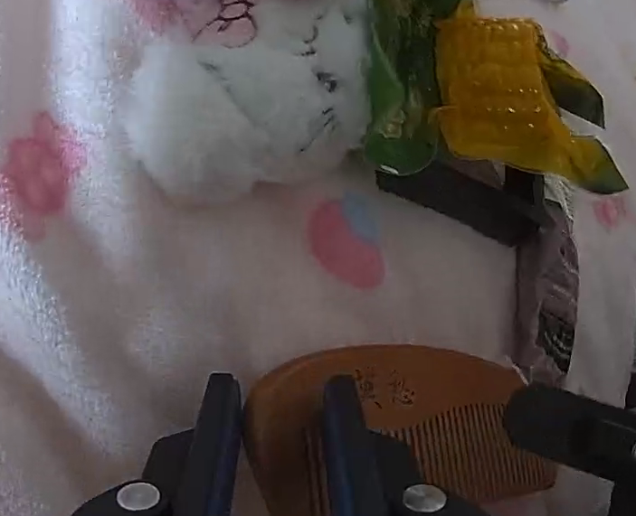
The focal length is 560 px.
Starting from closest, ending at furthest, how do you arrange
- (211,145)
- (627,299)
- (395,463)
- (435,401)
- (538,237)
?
(395,463)
(211,145)
(435,401)
(538,237)
(627,299)

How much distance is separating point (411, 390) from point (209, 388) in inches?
2.13

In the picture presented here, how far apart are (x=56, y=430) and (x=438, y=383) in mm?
94

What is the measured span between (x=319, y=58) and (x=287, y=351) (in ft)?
0.24

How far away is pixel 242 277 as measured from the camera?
0.432ft

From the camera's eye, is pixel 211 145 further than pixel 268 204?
No

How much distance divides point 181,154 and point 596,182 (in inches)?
5.51

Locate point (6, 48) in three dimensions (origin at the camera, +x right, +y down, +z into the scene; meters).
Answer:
(-0.069, -0.047, 0.104)

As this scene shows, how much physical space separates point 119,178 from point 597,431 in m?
0.14

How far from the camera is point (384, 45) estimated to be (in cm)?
14.1

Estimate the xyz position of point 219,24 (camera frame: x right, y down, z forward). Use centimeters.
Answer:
(-2.4, -5.8, 12.9)

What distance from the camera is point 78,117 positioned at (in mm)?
113

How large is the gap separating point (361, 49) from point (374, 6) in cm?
2.0

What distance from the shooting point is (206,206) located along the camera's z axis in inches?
5.05

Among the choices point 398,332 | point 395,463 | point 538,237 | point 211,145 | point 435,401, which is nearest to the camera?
point 395,463

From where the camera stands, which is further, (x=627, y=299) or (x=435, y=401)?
(x=627, y=299)

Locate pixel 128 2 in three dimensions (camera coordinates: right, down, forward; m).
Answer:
(-0.047, -0.065, 0.125)

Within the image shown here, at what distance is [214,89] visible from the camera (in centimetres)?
11.7

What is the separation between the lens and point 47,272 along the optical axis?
10.4 cm

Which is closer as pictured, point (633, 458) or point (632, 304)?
point (633, 458)

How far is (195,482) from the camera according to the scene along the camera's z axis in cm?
8.1

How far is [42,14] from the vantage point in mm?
111

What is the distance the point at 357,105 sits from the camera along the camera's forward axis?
0.14 metres
